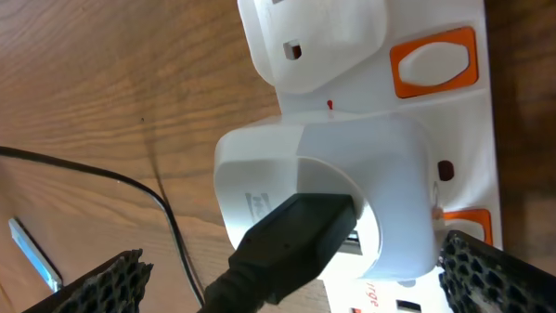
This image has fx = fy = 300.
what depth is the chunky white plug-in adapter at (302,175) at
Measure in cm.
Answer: Roughly 7.5 cm
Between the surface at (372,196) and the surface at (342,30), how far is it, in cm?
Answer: Roughly 4.9 cm
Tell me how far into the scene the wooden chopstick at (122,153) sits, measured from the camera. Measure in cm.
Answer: I can't see the wooden chopstick here.
